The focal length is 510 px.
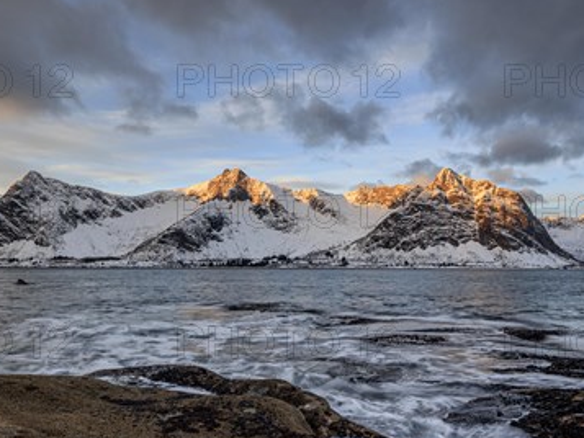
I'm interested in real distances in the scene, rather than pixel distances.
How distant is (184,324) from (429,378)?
20.3 m

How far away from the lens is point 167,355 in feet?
67.9

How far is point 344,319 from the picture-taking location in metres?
36.2

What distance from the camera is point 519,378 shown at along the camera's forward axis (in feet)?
52.4

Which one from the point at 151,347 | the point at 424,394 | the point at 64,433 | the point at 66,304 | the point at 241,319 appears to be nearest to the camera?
the point at 64,433

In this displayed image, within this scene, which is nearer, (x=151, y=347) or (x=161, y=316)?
(x=151, y=347)

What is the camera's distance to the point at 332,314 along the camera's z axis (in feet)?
132

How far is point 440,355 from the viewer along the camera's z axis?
20.6 m

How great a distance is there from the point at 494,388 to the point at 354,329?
15.9 meters

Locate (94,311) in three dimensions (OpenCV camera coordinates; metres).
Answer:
(-15.70, 7.62, 41.70)

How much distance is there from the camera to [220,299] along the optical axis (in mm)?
59103

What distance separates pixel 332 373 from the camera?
1760cm

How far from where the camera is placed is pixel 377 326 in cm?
3199

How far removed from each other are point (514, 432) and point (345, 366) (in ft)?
28.2

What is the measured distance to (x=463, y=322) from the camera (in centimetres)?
3347

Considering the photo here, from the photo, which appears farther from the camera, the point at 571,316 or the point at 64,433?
the point at 571,316

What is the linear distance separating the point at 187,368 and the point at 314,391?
3888mm

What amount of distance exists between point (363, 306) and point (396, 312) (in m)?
7.54

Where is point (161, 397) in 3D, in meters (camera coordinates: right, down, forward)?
(-2.43, 3.40, 9.53)

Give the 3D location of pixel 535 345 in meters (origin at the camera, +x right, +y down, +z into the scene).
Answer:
(11.73, 6.15, 22.99)

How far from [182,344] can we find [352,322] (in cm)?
1356

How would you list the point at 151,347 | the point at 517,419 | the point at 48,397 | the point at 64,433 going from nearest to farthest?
the point at 64,433 → the point at 48,397 → the point at 517,419 → the point at 151,347

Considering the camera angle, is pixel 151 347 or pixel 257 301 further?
pixel 257 301
